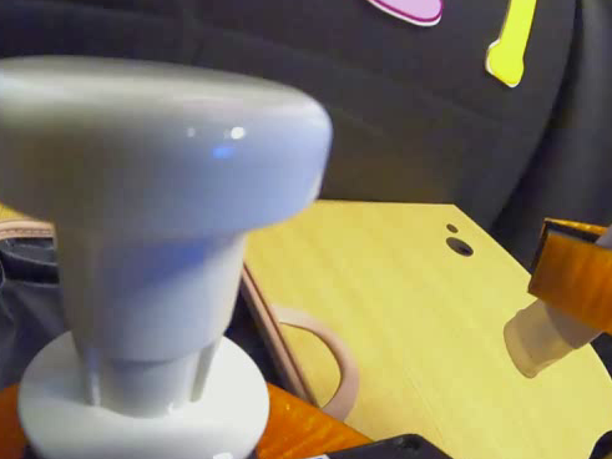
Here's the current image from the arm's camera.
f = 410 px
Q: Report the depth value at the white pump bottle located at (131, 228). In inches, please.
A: Estimated at 1.7 inches.
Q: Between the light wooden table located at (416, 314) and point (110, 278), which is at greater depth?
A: Probably the light wooden table located at (416, 314).
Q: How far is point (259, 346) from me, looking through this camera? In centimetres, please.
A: Maybe 28.3 centimetres.
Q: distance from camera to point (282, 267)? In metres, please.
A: Its depth is about 0.457 metres.
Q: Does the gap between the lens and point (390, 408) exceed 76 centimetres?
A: no
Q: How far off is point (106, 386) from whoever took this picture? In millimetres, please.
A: Roughly 67 millimetres from the viewpoint.
